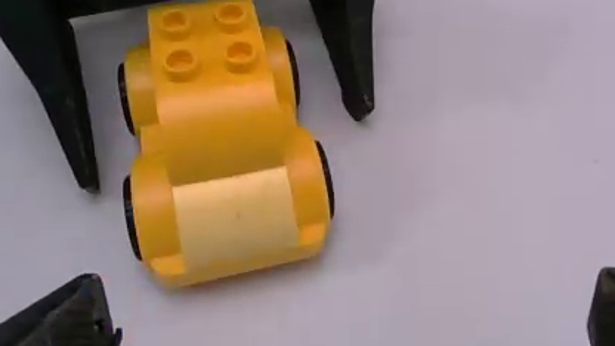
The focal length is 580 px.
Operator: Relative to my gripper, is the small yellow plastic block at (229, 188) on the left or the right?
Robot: Hmm, left.
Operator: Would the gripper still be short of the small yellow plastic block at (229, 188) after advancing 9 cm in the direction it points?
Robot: No.
